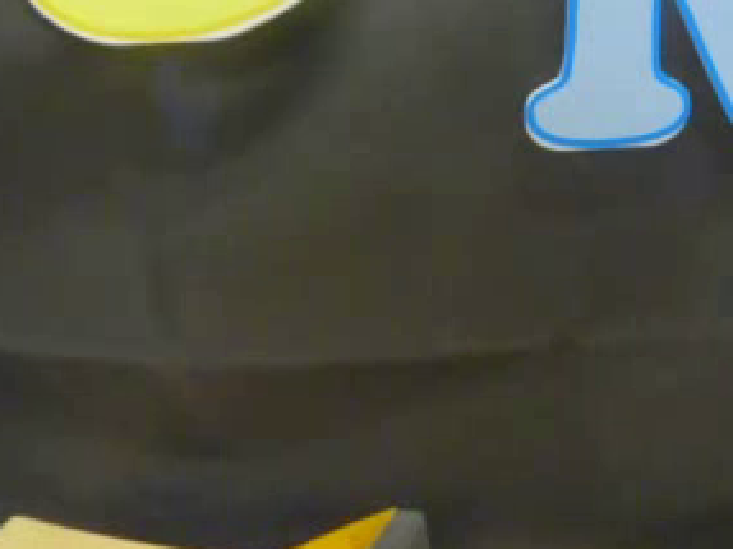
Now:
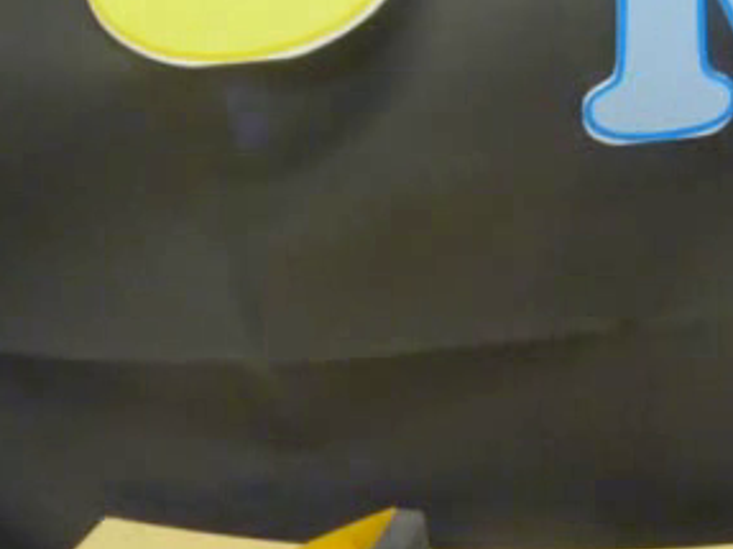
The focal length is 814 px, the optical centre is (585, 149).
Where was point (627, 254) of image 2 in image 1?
[563, 265]
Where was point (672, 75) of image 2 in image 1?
[623, 78]
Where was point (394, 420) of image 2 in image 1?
[311, 431]
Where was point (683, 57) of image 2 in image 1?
[634, 59]
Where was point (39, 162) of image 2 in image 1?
out of view
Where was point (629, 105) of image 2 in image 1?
[574, 109]
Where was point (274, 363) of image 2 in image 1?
[187, 366]
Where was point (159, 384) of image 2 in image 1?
[69, 382]
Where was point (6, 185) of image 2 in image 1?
out of view
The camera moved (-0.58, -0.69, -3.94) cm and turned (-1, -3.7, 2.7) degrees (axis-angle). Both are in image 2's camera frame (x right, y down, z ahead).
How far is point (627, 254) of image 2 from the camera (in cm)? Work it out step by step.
Match in image 1: (563, 265)
Lens distortion: too large to triangulate
Depth by eye ≈ 65.6 cm
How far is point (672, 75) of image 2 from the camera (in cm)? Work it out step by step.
Match in image 1: (623, 78)
Lens distortion: too large to triangulate
Depth by eye ≈ 63.1 cm
